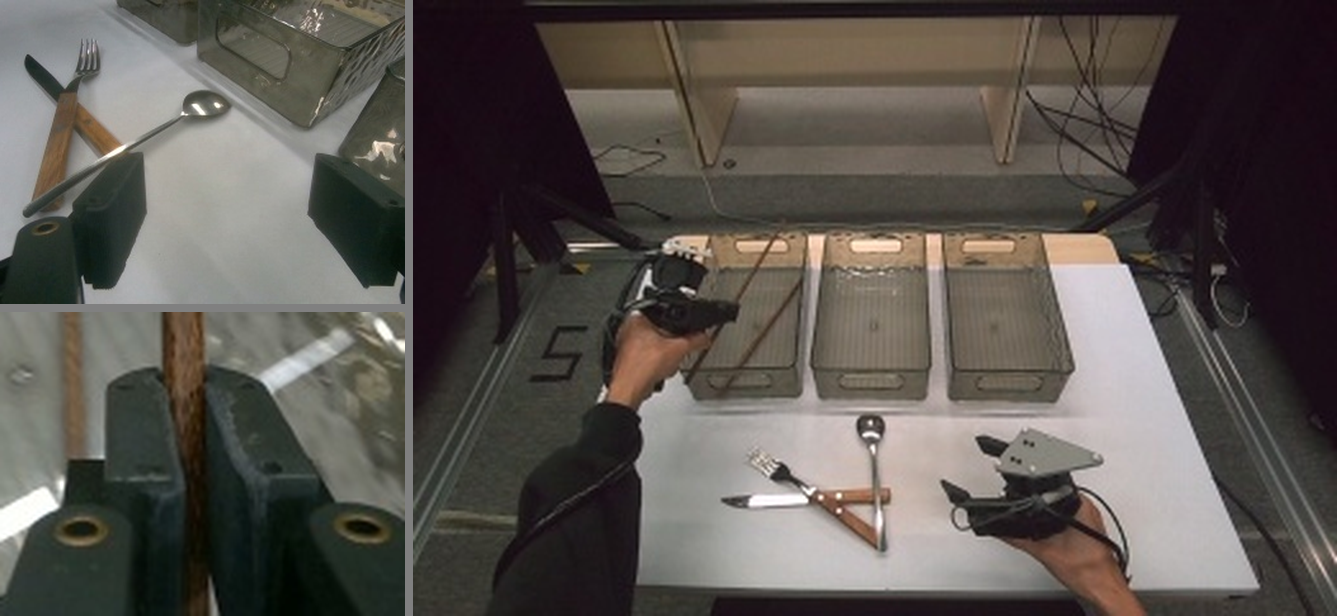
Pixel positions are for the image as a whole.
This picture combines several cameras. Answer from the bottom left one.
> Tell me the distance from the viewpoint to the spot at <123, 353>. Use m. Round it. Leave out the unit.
0.24
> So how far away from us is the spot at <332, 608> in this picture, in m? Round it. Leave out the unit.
0.07
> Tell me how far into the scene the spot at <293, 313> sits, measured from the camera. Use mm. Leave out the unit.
201
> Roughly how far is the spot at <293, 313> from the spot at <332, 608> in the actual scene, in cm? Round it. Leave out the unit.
15
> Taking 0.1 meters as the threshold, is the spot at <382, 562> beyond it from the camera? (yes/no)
no
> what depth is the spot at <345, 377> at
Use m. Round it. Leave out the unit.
0.19
